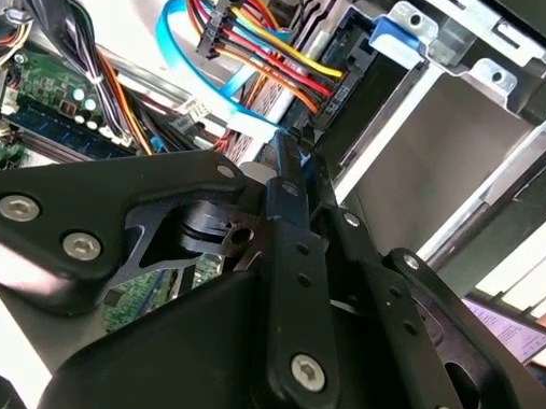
(1) Which is closer to the camera if you compare the spot at <479, 238> and the spot at <438, 282>? Use a full sentence.
Solution: Comparing the spot at <479, 238> with the spot at <438, 282>, the nearer to the camera is the spot at <438, 282>.
(2) Going by depth from the camera, is the spot at <37, 211> the nearer one relative to the spot at <445, 238>?
Solution: yes
(3) distance from camera to the spot at <462, 125>? Use a full sentence.
Solution: The range from the camera to the spot at <462, 125> is 8.6 inches.
(4) Estimate depth: the spot at <523, 231>. Use a full sentence.
Solution: The range from the camera to the spot at <523, 231> is 6.3 inches.
